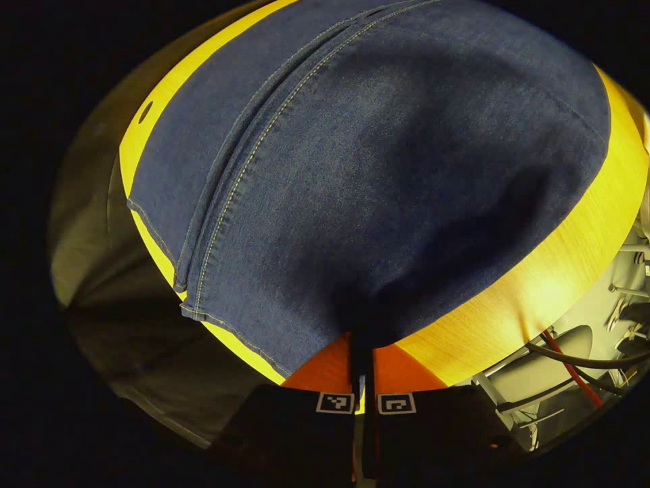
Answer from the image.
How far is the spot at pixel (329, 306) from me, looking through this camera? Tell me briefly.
It's 138 millimeters away.
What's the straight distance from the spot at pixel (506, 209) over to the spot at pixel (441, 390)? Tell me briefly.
113 millimeters or so.
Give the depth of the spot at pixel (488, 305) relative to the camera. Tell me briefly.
The camera is 101 millimeters from the spot at pixel (488, 305).
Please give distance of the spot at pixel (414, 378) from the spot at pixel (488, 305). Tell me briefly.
Around 73 millimeters.
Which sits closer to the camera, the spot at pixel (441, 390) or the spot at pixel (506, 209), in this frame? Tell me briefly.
That's the spot at pixel (441, 390).
